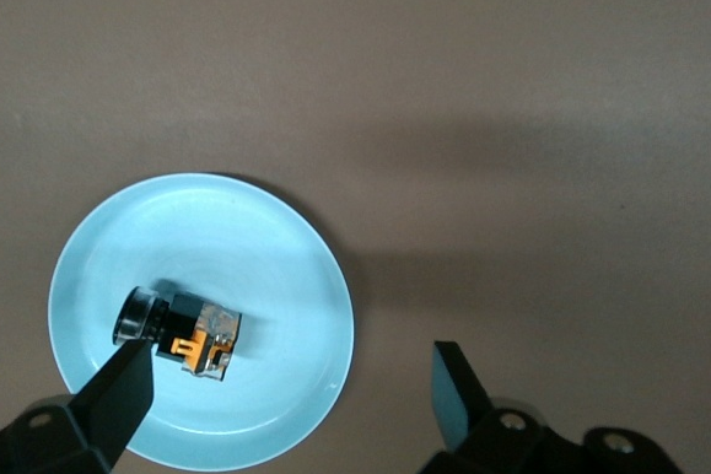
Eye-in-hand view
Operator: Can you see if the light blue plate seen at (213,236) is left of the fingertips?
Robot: Yes
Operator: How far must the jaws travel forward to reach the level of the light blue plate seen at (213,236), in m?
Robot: 0.13
